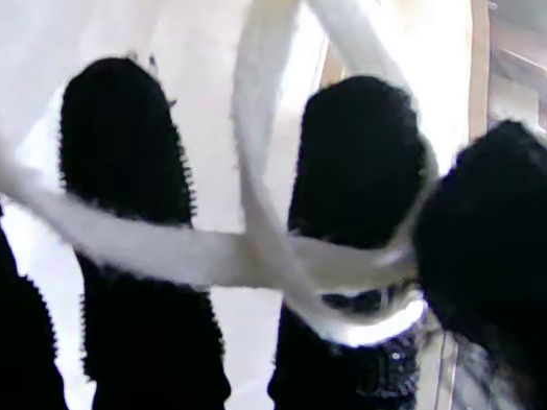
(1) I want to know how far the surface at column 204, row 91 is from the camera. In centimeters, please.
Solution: About 61.0cm.
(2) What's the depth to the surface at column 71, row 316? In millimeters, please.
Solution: About 475mm.
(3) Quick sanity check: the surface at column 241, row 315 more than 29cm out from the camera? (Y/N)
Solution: Y.
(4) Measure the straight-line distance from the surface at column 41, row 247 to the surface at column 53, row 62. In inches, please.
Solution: About 7.7in.
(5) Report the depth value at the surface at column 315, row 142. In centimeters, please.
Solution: About 8.9cm.
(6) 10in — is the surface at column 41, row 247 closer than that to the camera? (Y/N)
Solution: N.
